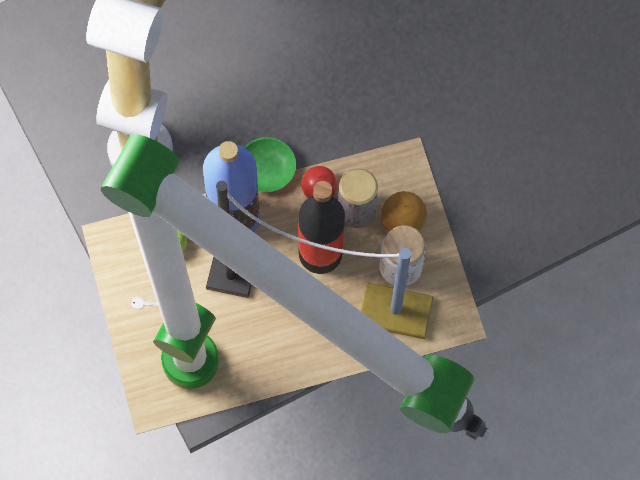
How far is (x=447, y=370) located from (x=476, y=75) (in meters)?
1.014

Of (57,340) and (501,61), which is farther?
(57,340)

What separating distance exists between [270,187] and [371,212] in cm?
19.2

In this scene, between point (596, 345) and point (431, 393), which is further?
point (596, 345)

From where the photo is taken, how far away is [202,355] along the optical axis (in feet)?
10.023

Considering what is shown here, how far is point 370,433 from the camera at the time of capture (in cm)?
384.9

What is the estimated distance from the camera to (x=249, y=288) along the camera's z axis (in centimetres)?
317.1

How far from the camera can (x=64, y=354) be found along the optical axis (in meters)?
3.900

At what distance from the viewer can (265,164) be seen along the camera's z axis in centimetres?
326.2

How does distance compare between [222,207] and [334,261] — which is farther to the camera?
[334,261]

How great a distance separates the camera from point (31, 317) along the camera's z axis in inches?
154.63

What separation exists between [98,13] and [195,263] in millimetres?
553

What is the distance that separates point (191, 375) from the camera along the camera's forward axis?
3096 millimetres

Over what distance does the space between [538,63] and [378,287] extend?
0.527 metres

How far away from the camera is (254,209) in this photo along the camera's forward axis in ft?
10.249

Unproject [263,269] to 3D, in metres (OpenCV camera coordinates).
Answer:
(-0.073, 0.038, 2.385)

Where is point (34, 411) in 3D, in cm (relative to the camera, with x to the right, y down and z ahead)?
(-59.7, 35.9, 385.7)
